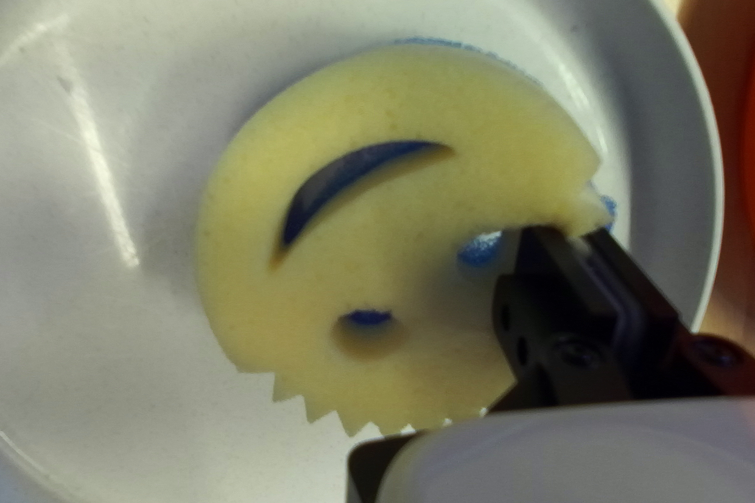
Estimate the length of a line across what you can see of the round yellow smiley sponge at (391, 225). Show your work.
Real size ~ 9.5 cm
Edges: (291, 397), (488, 60)
Size in the image = sqrt((488 - 291)**2 + (397 - 60)**2) = 390 px
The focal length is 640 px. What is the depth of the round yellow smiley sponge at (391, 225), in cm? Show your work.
Depth = focal length * real size / size in the image = 640 * 9.5 / 390 = 15.6 cm
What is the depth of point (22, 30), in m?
0.167
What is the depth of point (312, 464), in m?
0.242
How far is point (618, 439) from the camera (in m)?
0.074
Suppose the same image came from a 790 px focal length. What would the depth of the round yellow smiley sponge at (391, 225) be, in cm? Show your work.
Depth = focal length * real size / size in the image = 790 * 9.5 / 390 = 19.2 cm
